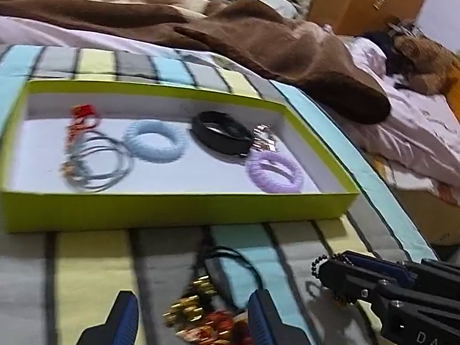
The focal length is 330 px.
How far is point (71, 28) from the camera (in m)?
0.606
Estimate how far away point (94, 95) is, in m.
0.279
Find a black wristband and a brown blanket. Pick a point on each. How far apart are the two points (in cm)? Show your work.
Black wristband: at (210, 132), depth ≈ 29.1 cm
Brown blanket: at (298, 53), depth ≈ 65.5 cm
Offset across the image ≈ 37.2 cm
Depth offset = 65.5 - 29.1 = 36.4 cm
Straight-line distance = √(offset across the image² + depth offset²) = √(37.2² + 36.4²) = 52.0 cm
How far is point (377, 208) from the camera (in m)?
0.316
